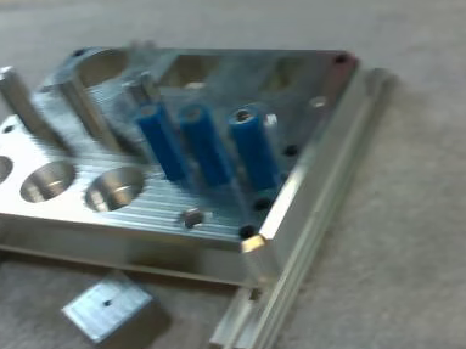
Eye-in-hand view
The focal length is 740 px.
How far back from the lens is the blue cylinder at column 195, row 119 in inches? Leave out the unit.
15.5
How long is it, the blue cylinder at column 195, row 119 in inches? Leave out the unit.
2.0
